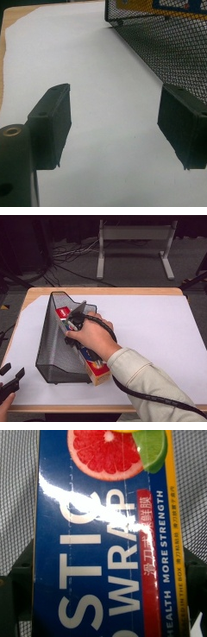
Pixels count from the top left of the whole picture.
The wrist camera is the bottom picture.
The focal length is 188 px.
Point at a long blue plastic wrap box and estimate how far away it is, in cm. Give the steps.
Location: (105, 559)
Edges: (35, 533), (180, 533)
Size in pixels = 180 − 35 = 145 px
True size ≈ 5.7 cm
Depth = focal length × true size / size in pixels = 188 × 5.7 / 145 = 7.4 cm
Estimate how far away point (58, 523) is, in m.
0.075
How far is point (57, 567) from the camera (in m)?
0.071
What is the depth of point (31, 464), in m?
0.194
